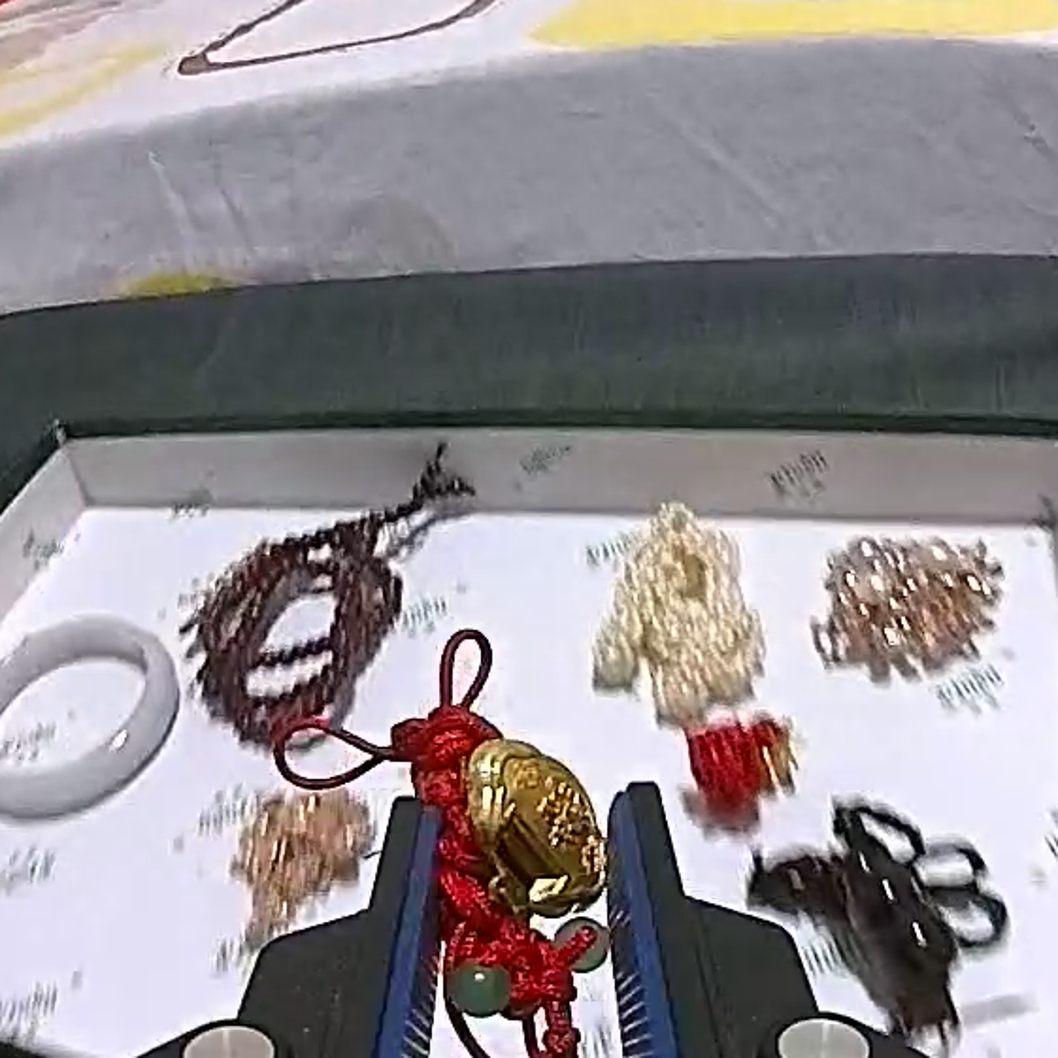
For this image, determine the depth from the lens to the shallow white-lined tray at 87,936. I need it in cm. Approximately 25.1 centimeters
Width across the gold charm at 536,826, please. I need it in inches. Approximately 0.5 inches
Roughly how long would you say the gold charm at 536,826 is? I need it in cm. Approximately 2.1 centimeters
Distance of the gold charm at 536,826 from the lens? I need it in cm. Approximately 12.1 centimeters
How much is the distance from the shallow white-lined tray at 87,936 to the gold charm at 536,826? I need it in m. Approximately 0.178 meters
